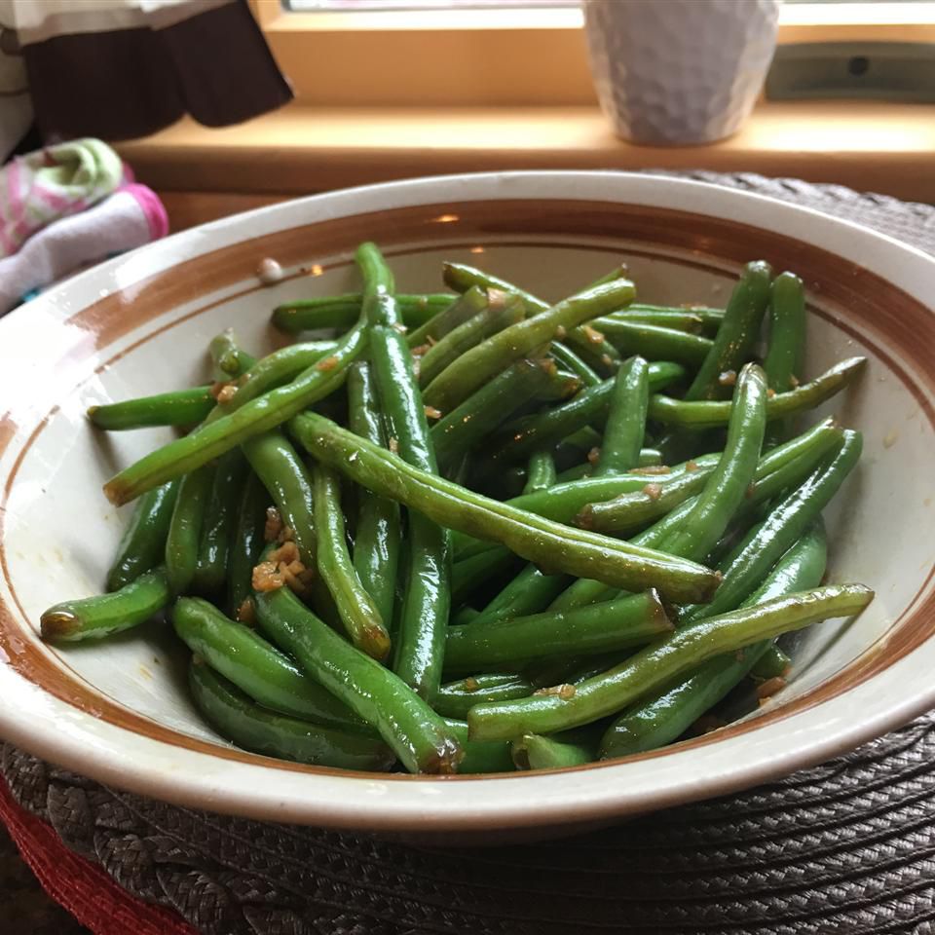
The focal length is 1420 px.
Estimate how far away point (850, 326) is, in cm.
31.2
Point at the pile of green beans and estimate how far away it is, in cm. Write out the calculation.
Location: (485, 523)
Edges: (47, 611), (853, 465)
Size in the image = √((853 − 47)² + (611 − 465)²) = 819 px
Actual size ≈ 16.1 cm
Distance from the camera = focal length × actual size / size in the image = 1420 × 16.1 / 819 = 27.9 cm
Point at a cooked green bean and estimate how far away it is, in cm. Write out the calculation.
Location: (501, 518)
Edges: (290, 425), (708, 597)
Size in the image = √((708 − 290)² + (597 − 425)²) = 452 px
Actual size ≈ 8.4 cm
Distance from the camera = focal length × actual size / size in the image = 1420 × 8.4 / 452 = 26.4 cm
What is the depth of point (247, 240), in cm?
35.4
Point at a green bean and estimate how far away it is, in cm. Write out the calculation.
Location: (416, 454)
Edges: (369, 243), (431, 695)
Size in the image = √((431 − 369)² + (695 − 243)²) = 456 px
Actual size ≈ 8.8 cm
Distance from the camera = focal length × actual size / size in the image = 1420 × 8.8 / 456 = 27.4 cm
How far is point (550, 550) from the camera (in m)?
0.260
